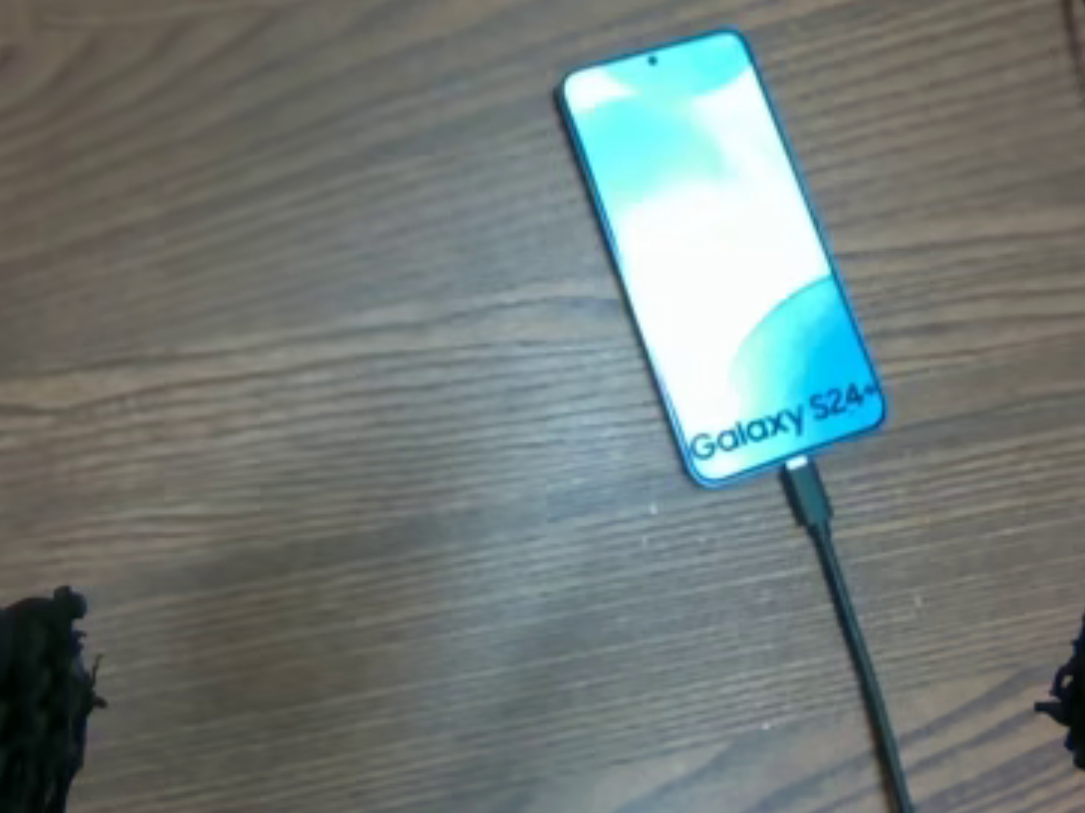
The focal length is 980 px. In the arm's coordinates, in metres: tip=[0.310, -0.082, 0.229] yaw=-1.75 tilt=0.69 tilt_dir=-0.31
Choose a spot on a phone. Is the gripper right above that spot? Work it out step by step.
Phone: pixel (721, 261)
Spot straight below the gripper: (468, 573)
Gap right in the image ≈ 0.086 m
Gap up in the image ≈ 0.108 m
Image right, in the arm's axes = (cos(yaw), sin(yaw)) = (cos(-1.75), sin(-1.75)) = (-0.178, -0.984)
Image up, in the arm's axes = (-sin(yaw), cos(yaw)) = (0.984, -0.178)
Move = gap right · image right + gap up · image up = 0.086 · (-0.178, -0.984) + 0.108 · (0.984, -0.178) = (0.091, -0.104) m
Target = tip + move = (0.310, -0.082) + (0.091, -0.104) = (0.401, -0.186) m
Distance to move = √(0.091² + (-0.104)²) = 0.138 m
Lined up (within 0.02 m)? 0.138 ≥ 0.02, so no
